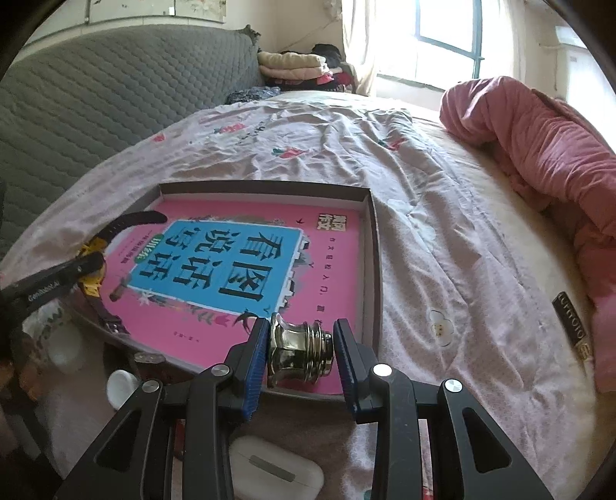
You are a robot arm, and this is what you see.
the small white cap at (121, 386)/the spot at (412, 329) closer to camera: The small white cap at (121, 386)
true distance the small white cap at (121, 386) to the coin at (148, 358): 1.3 in
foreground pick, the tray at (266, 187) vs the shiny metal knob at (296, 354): The shiny metal knob
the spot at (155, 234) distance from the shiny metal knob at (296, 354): 9.7 in
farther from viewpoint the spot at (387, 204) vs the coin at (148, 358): The spot at (387, 204)
